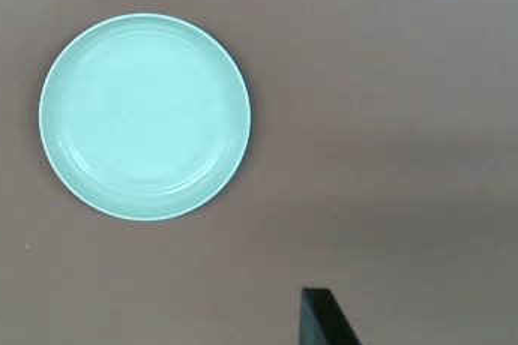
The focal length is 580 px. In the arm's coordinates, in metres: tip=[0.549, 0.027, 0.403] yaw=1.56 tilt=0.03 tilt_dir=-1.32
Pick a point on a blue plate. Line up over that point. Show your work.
Blue plate: at (144, 101)
Going straight down, the gripper lands at: (171, 99)
Error right in the image ≈ -0.025 m
Error up in the image ≈ -0.001 m
Image right, in the arm's axes = (cos(yaw), sin(yaw)) = (cos(1.56), sin(1.56)) = (0.011, 1.000)
Image up, in the arm's axes = (-sin(yaw), cos(yaw)) = (-1.000, 0.011)
Move = error right × image right + error up × image up = -0.025 × (0.011, 1.000) + (-0.001) × (-1.000, 0.011) = (0.001, -0.025) m
Target = tip + move = (0.549, 0.027) + (0.001, -0.025) = (0.550, 0.002) m
Distance to move = √(0.001² + (-0.025)²) = 0.025 m
Lined up to begin with (within 0.02 m)? 0.025 ≥ 0.02, so no
